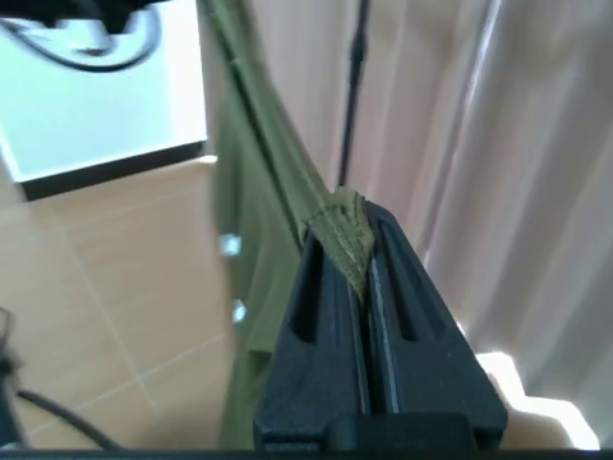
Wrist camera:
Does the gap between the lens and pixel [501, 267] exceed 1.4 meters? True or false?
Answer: False.
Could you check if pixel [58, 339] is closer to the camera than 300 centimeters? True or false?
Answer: True.
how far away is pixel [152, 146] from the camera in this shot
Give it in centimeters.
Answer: Somewhere near 194.3 centimeters.
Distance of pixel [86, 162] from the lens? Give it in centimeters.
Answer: Depth: 176.7 centimeters.
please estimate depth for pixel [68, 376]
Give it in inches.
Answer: Its depth is about 41.8 inches.
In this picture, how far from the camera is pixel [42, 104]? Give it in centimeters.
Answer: Approximately 154.4 centimeters.
